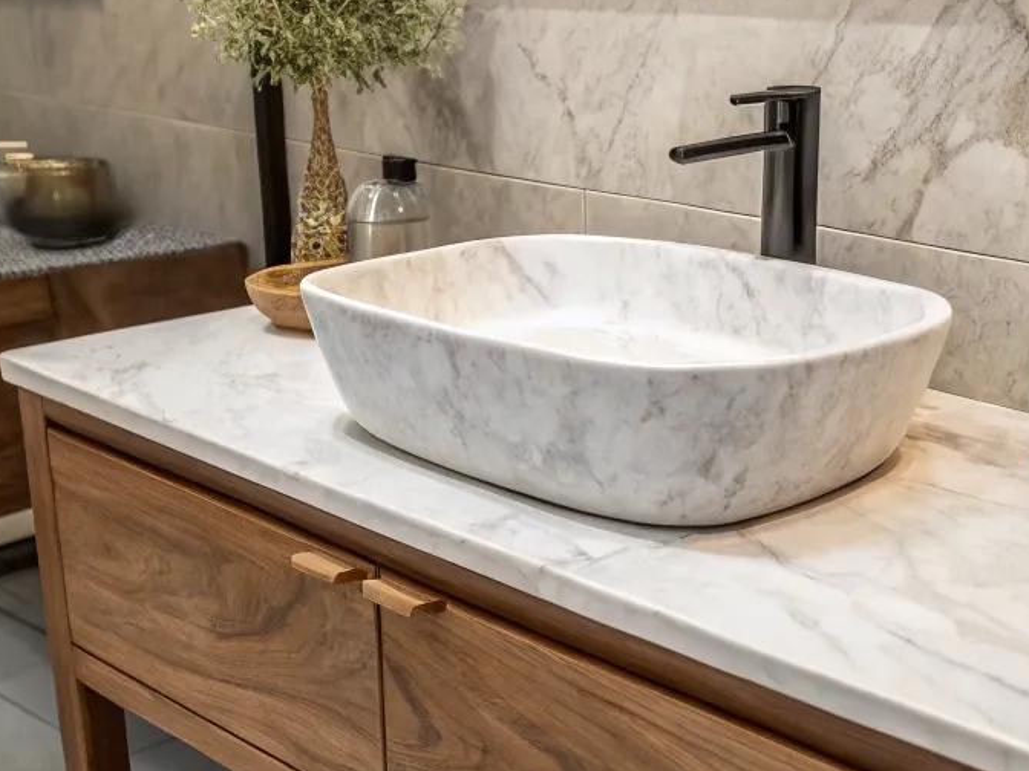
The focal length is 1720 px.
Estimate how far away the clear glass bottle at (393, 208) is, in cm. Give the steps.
Edge pixels: (387, 155), (387, 256)
Real size ≈ 11.8 cm
Size in the image = 256 - 155 = 101 px
Depth = focal length · real size / size in the image = 1720 · 11.8 / 101 = 201.0 cm
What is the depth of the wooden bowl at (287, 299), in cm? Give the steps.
Edge pixels: (246, 292), (343, 266)
Real size ≈ 11.4 cm
Size in the image = √((343 - 246)² + (292 - 266)²) = 100 px
Depth = focal length · real size / size in the image = 1720 · 11.4 / 100 = 196.1 cm
